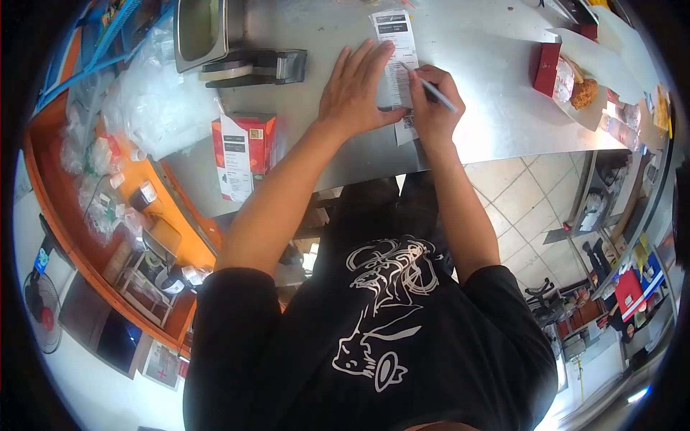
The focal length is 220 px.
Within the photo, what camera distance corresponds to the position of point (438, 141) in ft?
0.98

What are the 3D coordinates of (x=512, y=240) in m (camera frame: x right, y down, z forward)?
(1.381, 0.205, 1.543)

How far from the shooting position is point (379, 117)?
32.3 centimetres

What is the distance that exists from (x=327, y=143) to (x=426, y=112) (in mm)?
151

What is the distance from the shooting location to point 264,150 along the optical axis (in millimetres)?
340

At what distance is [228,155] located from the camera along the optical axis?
342 mm

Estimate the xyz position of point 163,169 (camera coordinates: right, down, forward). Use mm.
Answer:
(-544, -134, 450)

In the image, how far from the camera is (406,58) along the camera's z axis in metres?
0.28

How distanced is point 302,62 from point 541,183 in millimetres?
1723

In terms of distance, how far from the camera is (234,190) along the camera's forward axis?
384 millimetres

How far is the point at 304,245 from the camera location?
1184 millimetres

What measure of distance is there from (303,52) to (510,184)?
1.53 metres

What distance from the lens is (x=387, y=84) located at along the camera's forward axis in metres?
0.31

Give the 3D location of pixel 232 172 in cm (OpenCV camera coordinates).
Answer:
(-22.3, -8.2, 36.1)

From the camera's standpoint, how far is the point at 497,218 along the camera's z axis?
1437mm

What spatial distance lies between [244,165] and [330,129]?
0.17 meters

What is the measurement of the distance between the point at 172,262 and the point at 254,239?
0.73 meters
